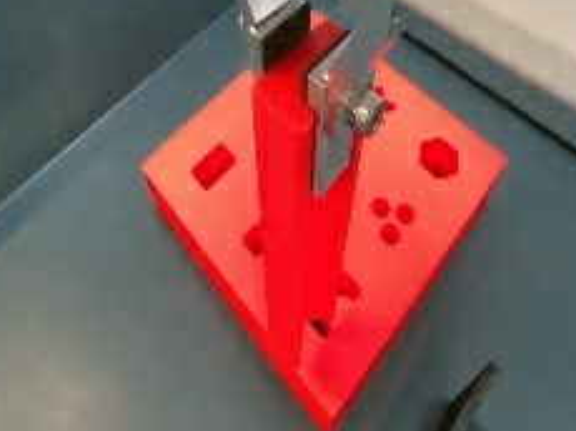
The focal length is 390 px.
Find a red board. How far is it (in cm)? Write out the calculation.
Pixel: (424, 176)
Opposite edges: (193, 118), (420, 299)
Apparent span = √((420 - 193)² + (299 - 118)²) = 290 px
Real span ≈ 23.0 cm
Depth = focal length × real span / apparent span = 390 × 23.0 / 290 = 30.9 cm
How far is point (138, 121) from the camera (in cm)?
43.4
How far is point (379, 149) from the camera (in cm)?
34.3
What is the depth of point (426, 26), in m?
0.455
